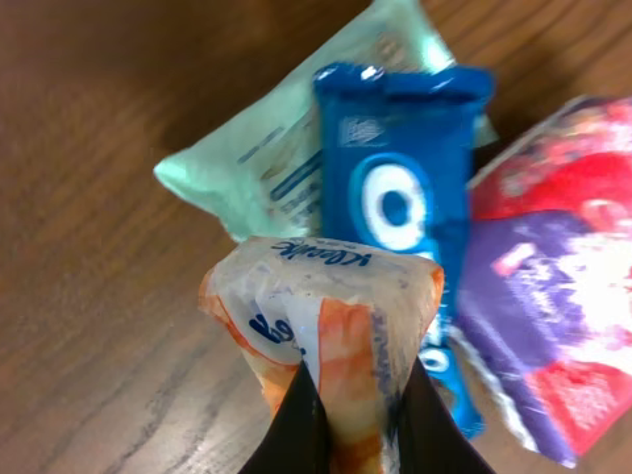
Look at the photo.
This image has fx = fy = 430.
Operator: Pick the nearer of the Oreo pack near (x=393, y=184) and the Kleenex packet near (x=327, y=310).
Robot: The Kleenex packet
Operator: Pick the nearer of the spot at (x=115, y=229) and the spot at (x=483, y=78).
Robot: The spot at (x=483, y=78)
Operator: Pick the nearer of the spot at (x=121, y=267) and the spot at (x=466, y=83).
Robot: The spot at (x=466, y=83)
Operator: is the spot at (x=469, y=281) further away than 100mm from cam
True or false?
Robot: True
Operator: Along the viewing direction, how far away is the spot at (x=316, y=194) in millimeters?
Robot: ~173mm
